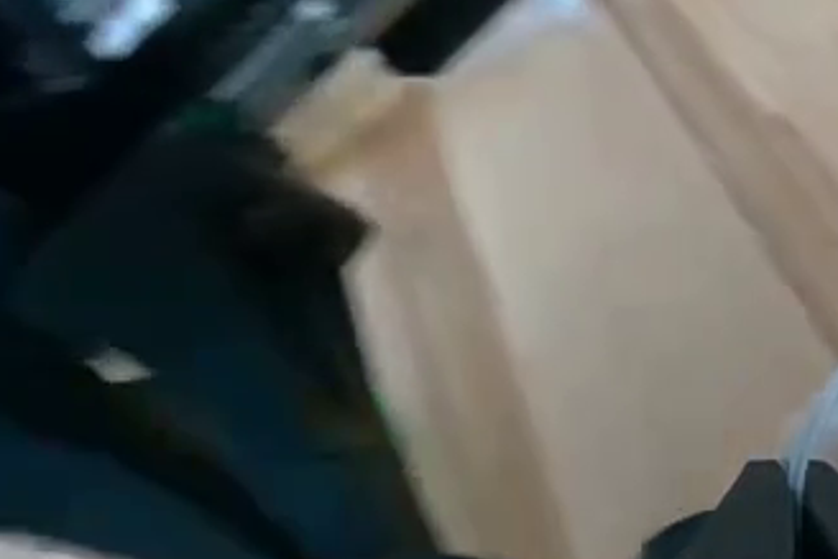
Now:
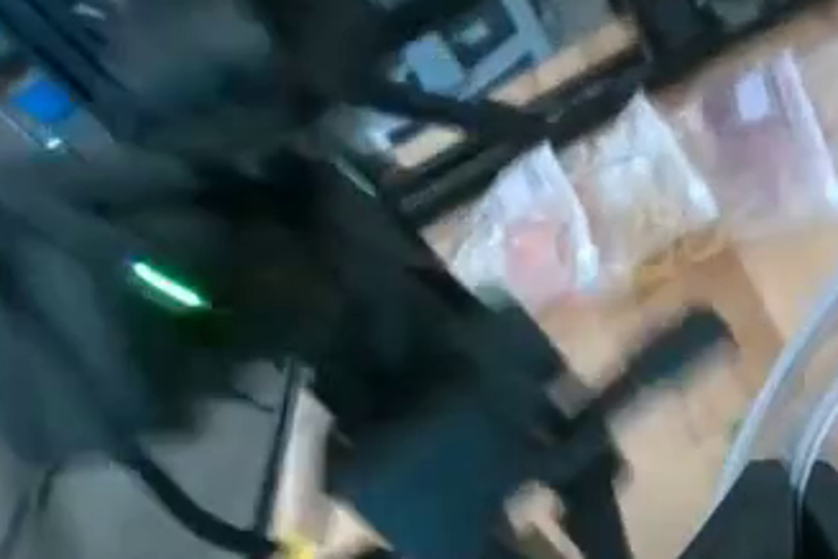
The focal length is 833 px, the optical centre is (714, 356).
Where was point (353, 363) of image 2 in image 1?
moved
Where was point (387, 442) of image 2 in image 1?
out of view
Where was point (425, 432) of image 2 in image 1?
out of view
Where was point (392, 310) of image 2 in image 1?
moved
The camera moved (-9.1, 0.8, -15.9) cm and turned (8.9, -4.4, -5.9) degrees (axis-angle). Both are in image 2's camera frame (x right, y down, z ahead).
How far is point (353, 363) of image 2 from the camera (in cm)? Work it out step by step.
Same point in image 1: it moved, so can't triangulate
Depth by eye ~ 21.6 cm
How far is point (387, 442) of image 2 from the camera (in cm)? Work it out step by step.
Same point in image 1: out of view, so can't triangulate
Depth by eye ~ 21.6 cm
